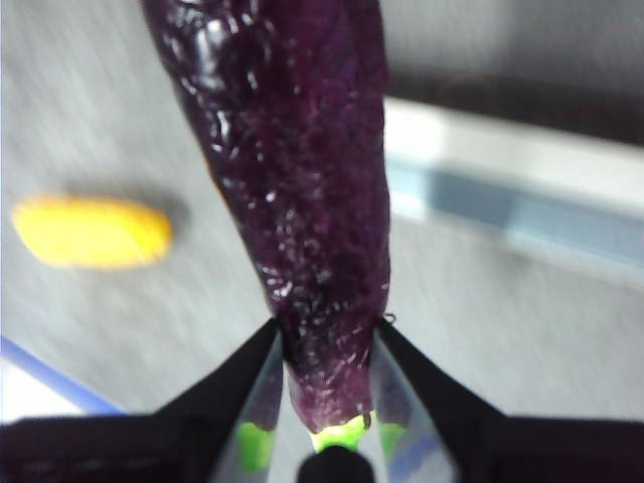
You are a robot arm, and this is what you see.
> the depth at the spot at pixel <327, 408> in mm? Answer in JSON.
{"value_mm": 132}
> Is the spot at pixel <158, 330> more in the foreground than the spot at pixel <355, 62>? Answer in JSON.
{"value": false}
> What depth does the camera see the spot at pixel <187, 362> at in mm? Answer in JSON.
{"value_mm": 341}
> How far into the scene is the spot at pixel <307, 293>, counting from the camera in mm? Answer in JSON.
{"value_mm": 110}
